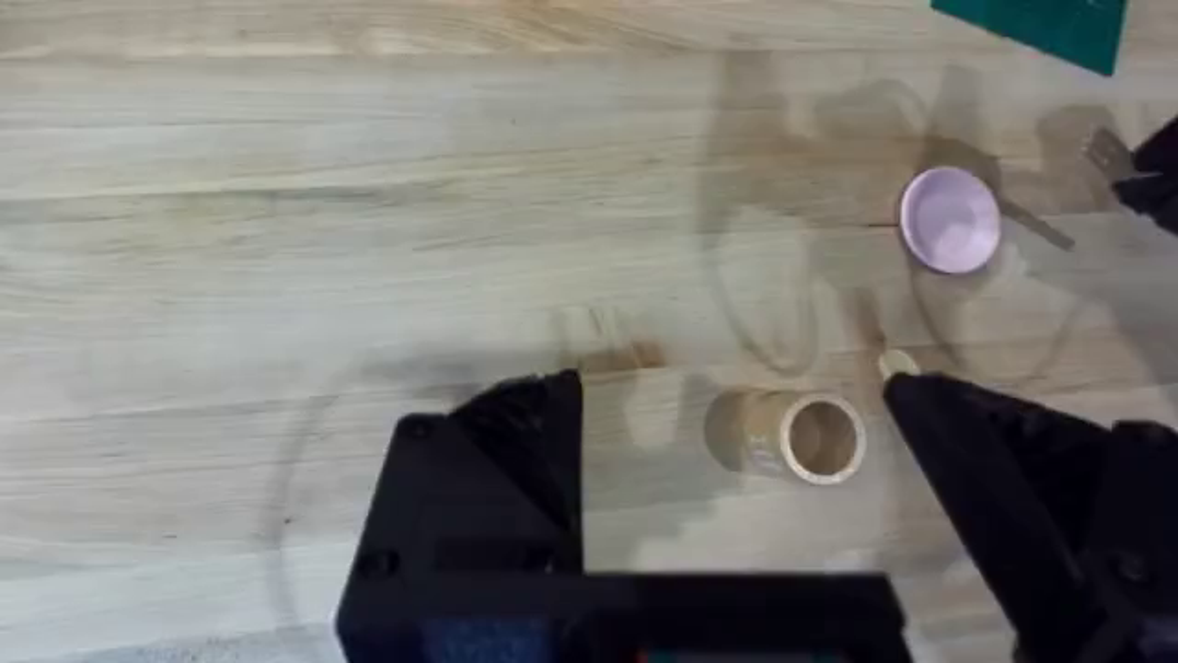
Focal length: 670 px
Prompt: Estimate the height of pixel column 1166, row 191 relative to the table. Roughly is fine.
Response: 13 centimetres

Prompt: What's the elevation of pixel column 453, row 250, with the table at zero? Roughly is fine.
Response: 0 centimetres

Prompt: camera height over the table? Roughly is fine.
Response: 45 centimetres

